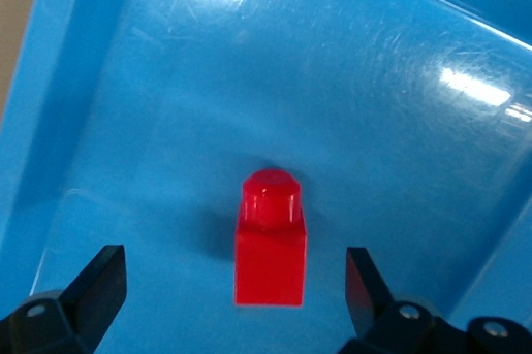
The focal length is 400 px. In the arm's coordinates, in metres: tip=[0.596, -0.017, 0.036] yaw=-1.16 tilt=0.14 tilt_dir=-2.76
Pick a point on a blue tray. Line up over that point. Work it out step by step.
Blue tray: pixel (340, 24)
Where the gripper would land: (236, 264)
Gap right in the picture ≈ 0.049 m
Gap up in the picture ≈ 0.099 m
Picture right, in the arm's axes = (cos(yaw), sin(yaw)) = (cos(-1.16), sin(-1.16)) = (0.399, -0.917)
Picture up, in the arm's axes = (-sin(yaw), cos(yaw)) = (0.917, 0.399)
Move = gap right × picture right + gap up × picture up = 0.049 × (0.399, -0.917) + 0.099 × (0.917, 0.399) = (0.110, -0.005) m
Target = tip + move = (0.596, -0.017) + (0.110, -0.005) = (0.706, -0.022) m
Length of the move = √(0.110² + (-0.005)²) = 0.110 m
Lined up to begin with (within 0.02 m)? 0.110 ≥ 0.02, so no
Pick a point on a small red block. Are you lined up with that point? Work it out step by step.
Small red block: pixel (272, 240)
Where the gripper would land: (236, 264)
Gap right in the picture ≈ 0.016 m
Gap up in the picture ≈ 0.012 m
Picture right, in the arm's axes = (cos(yaw), sin(yaw)) = (cos(-1.16), sin(-1.16)) = (0.399, -0.917)
Picture up, in the arm's axes = (-sin(yaw), cos(yaw)) = (0.917, 0.399)
Move = gap right × picture right + gap up × picture up = 0.016 × (0.399, -0.917) + 0.012 × (0.917, 0.399) = (0.017, -0.010) m
Target = tip + move = (0.596, -0.017) + (0.017, -0.010) = (0.613, -0.027) m
Length of the move = √(0.017² + (-0.010)²) = 0.01972 m
Lined up (within 0.02 m)? 0.01972 < 0.02, so yes
